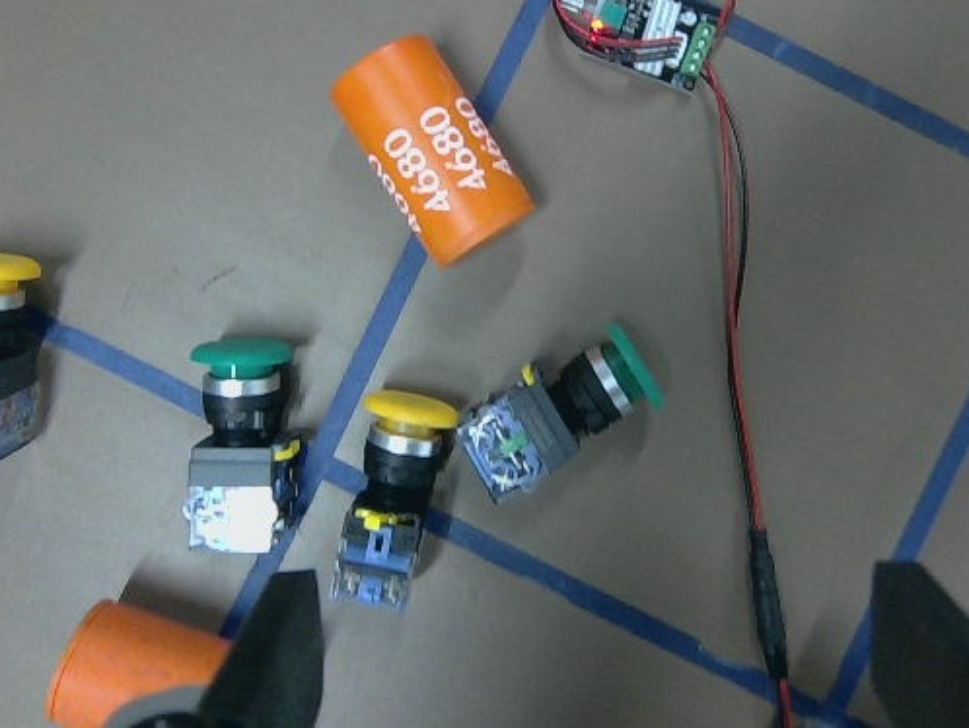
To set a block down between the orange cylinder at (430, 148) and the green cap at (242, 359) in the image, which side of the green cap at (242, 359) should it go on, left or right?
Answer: right
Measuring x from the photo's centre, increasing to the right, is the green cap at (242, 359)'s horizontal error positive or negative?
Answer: negative
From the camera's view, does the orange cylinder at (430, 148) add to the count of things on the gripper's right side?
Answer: no
